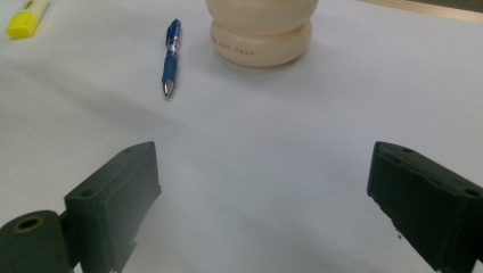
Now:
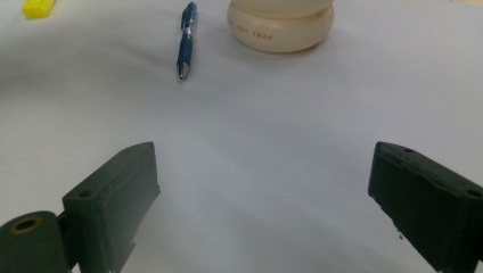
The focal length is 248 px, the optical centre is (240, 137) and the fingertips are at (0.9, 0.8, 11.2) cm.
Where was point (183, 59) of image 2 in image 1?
[168, 76]
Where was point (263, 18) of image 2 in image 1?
[245, 35]
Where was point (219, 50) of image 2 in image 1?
[203, 66]
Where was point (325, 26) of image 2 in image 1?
[303, 41]
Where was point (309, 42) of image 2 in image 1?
[289, 56]
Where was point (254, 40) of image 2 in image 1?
[237, 56]
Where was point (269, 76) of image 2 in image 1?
[252, 90]
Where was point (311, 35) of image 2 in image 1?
[291, 50]
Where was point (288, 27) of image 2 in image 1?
[269, 43]
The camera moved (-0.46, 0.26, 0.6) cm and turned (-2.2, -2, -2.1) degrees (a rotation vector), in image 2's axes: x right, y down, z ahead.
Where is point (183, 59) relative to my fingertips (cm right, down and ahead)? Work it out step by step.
In image 1: (168, 76)
Lens distortion: small
Without the rotation = (168, 76) rotated by (2.2, 2, 2.1) degrees = (179, 64)
Disparity in y = 64 - 59 = 5 px, too small to triangulate
Depth by eye: about 21.5 cm
Right of the camera = (x - centre x) * depth / focal length = (183 - 240) * 21.5 / 248 = -4.9 cm
Down from the camera = (y - centre y) * depth / focal length = (59 - 137) * 21.5 / 248 = -6.8 cm
From the fingertips = (right, down, depth) - fingertips = (-4.9, -6.8, 21.5) - (0.9, 0.8, 11.2) = (-5.8, -7.6, 10.3) cm
Between the fingers? no
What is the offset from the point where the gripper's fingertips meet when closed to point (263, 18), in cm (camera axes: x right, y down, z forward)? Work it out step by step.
In image 1: (245, 35)
Lens distortion: small
Without the rotation = (245, 35) rotated by (2.2, 2, 2.1) degrees = (258, 24)
Disparity in y = 24 - 18 = 6 px, too small to triangulate
Depth by eye: about 20.7 cm
Right of the camera = (x - centre x) * depth / focal length = (263 - 240) * 20.7 / 248 = 1.9 cm
Down from the camera = (y - centre y) * depth / focal length = (18 - 137) * 20.7 / 248 = -9.9 cm
From the fingertips = (right, down, depth) - fingertips = (1.9, -9.9, 20.7) - (0.9, 0.8, 11.2) = (1.0, -10.7, 9.5) cm
Between the fingers? no
